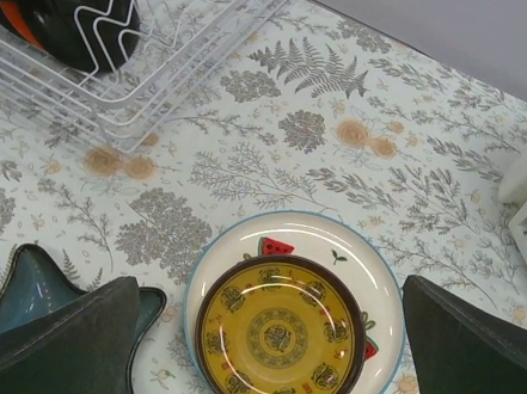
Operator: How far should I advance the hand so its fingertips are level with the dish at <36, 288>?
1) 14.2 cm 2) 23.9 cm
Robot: 1
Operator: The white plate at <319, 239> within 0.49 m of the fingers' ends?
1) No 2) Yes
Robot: 2
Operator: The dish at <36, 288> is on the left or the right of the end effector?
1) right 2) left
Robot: 2
